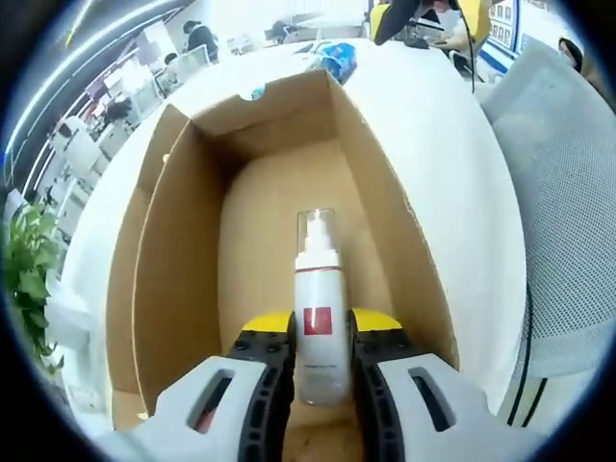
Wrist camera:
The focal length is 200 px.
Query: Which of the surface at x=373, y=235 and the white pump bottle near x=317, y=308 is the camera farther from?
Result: the surface at x=373, y=235
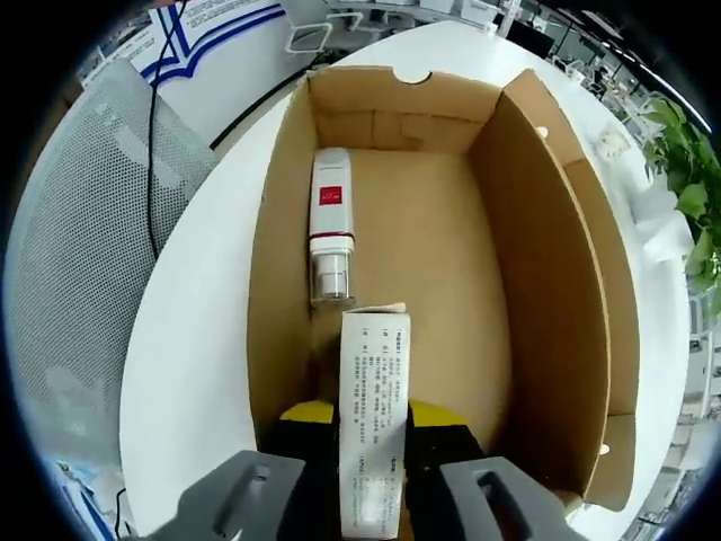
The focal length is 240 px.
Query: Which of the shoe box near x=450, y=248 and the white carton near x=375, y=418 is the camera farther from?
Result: the shoe box
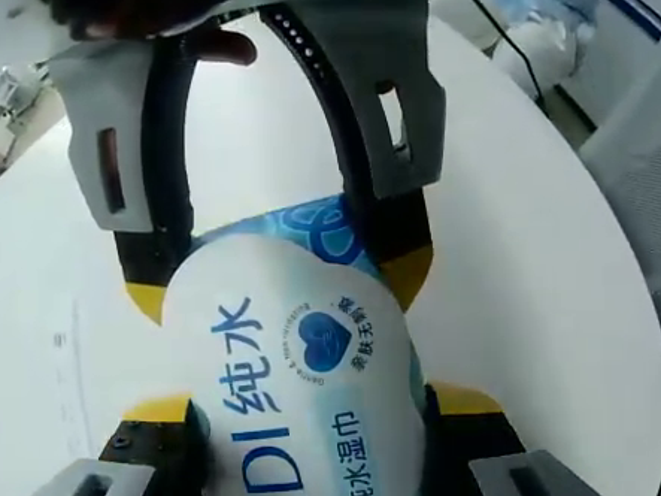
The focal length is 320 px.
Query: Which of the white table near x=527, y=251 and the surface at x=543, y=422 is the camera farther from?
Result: the white table near x=527, y=251
